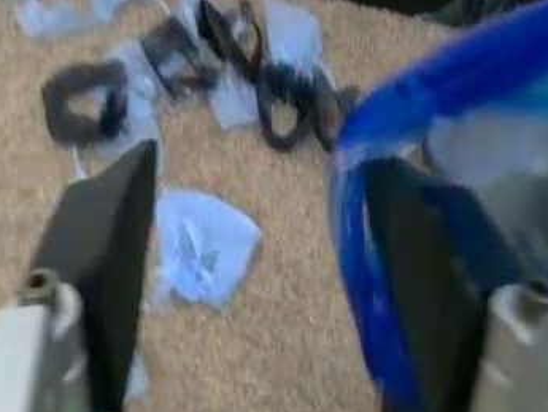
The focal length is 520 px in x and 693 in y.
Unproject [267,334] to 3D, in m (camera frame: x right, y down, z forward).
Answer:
(-0.004, 0.052, 0.284)

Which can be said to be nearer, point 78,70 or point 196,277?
point 196,277

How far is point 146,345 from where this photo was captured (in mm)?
260

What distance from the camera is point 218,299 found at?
11.09 inches

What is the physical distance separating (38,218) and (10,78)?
82mm

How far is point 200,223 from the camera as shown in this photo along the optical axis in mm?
299

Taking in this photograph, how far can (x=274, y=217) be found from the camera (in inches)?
12.63

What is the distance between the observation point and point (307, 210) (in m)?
0.331

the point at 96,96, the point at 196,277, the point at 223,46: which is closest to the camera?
the point at 196,277

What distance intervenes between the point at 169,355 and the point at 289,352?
0.215 ft

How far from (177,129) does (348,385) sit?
0.154m

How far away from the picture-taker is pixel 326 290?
1.013 feet

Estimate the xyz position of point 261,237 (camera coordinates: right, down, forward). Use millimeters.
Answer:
(-8, 14, 311)

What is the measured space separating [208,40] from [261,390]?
0.188 m

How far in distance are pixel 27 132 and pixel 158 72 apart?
90 mm

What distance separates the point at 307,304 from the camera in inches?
11.85

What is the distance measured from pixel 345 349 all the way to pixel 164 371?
0.102 m

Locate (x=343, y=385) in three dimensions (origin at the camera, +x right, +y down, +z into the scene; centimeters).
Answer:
(3.6, 7.2, 28.5)

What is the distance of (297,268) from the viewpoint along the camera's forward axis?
0.310 metres

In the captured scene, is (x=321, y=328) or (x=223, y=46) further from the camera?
(x=223, y=46)

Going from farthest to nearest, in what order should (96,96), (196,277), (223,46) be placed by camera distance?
(223,46), (96,96), (196,277)

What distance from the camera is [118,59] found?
1.103 feet
